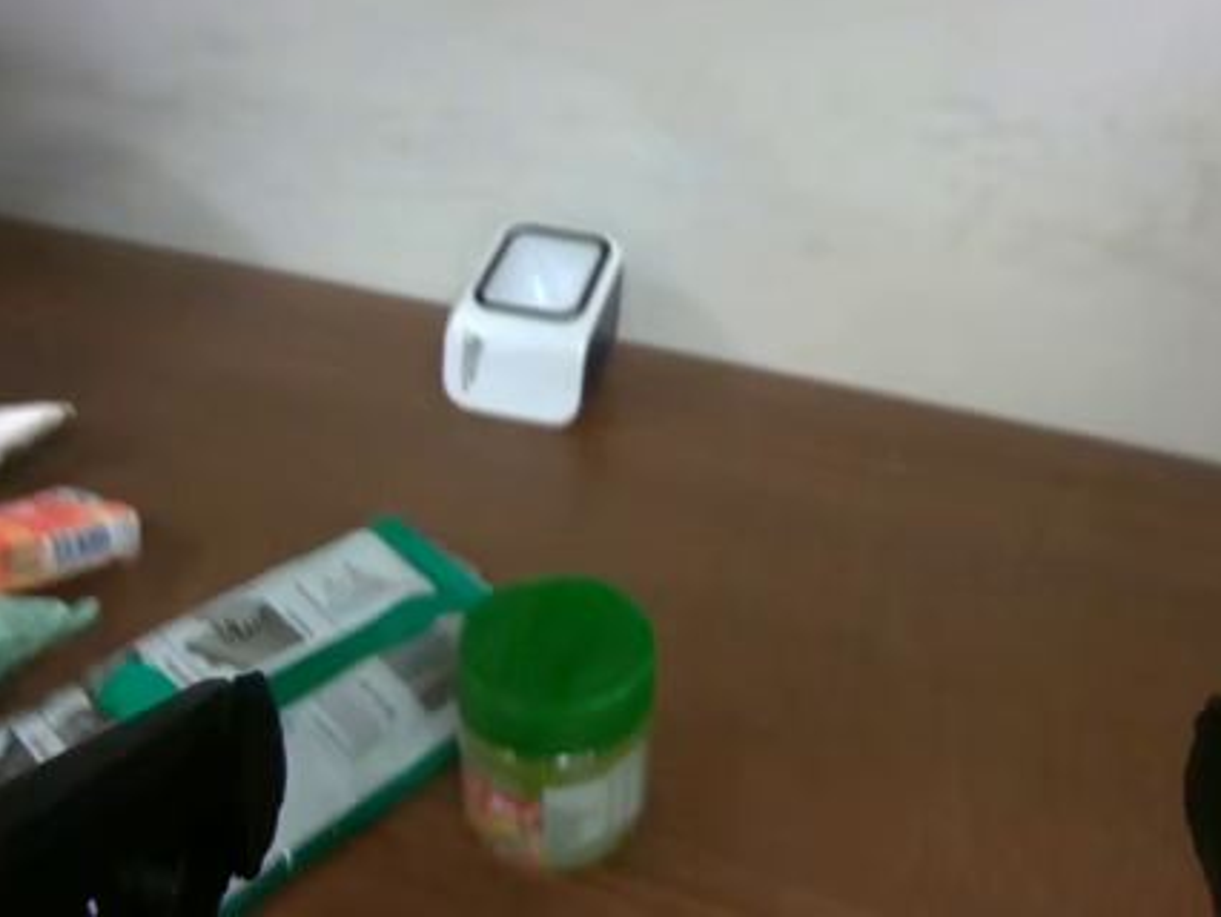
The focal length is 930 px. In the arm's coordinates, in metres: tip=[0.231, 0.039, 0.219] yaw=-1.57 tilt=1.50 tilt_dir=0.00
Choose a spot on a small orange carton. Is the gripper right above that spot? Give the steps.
Small orange carton: pixel (12, 545)
Going straight down, the gripper lands: below the image
Offset right in the image ≈ -0.281 m
Offset up in the image ≈ 0.241 m
Image right, in the arm's axes = (cos(yaw), sin(yaw)) = (cos(-1.57), sin(-1.57)) = (0.001, -1.000)
Image up, in the arm's axes = (-sin(yaw), cos(yaw)) = (1.000, 0.001)
Move = offset right × image right + offset up × image up = -0.281 × (0.001, -1.000) + 0.241 × (1.000, 0.001) = (0.241, 0.281) m
New position = tip + move = (0.231, 0.039) + (0.241, 0.281) = (0.472, 0.320) m
Length of the move = √(0.241² + 0.281²) = 0.370 m
Lined up (within 0.02 m)? 0.370 ≥ 0.02, so no
